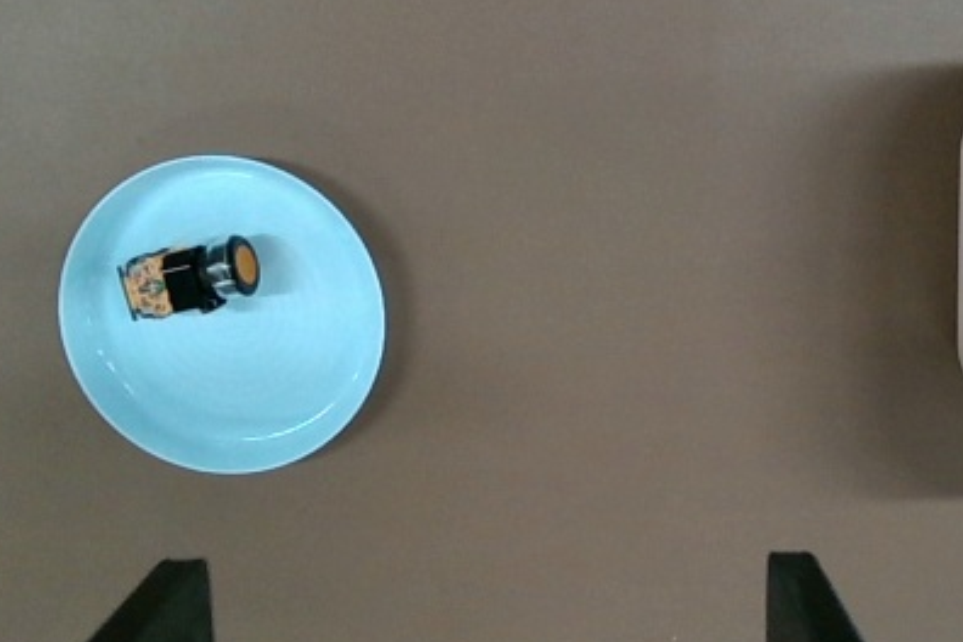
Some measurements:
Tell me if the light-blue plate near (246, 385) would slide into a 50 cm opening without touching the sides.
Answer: Yes.
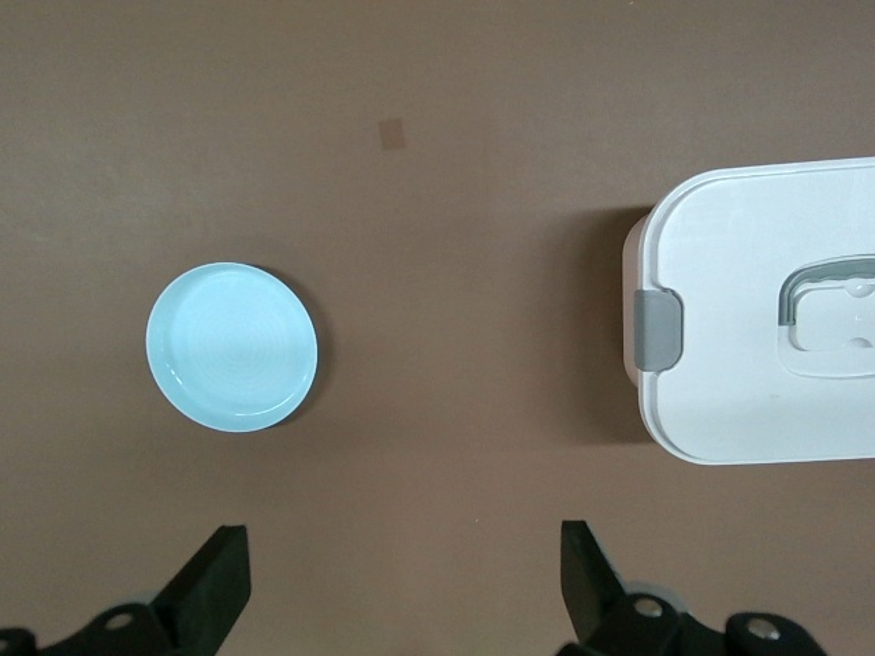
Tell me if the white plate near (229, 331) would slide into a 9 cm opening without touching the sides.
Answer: No.
